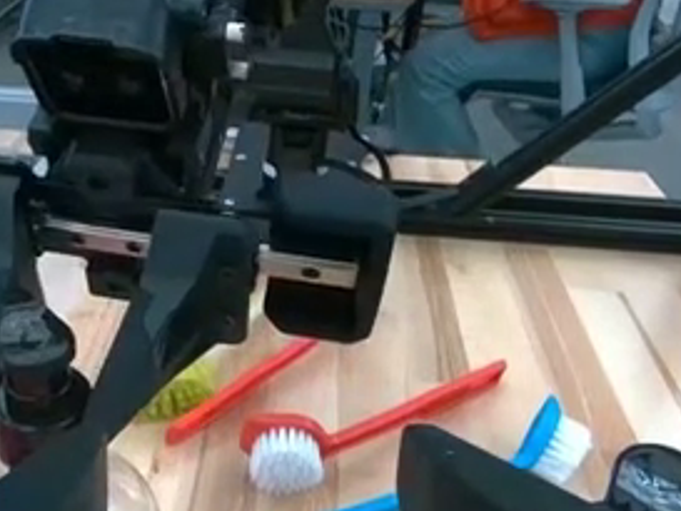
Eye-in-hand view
what is distance of pixel (250, 434) to the camera
Answer:
16.9 in.
What's the camera depth reading for pixel (125, 11)?
Answer:
8.8 in.
From where this photo was taken, how far away is pixel (91, 310)?
Answer:
22.2 in.
camera to pixel (120, 148) longer than camera to pixel (402, 312)? Write 1 for yes and 0 for no.
Answer:
0
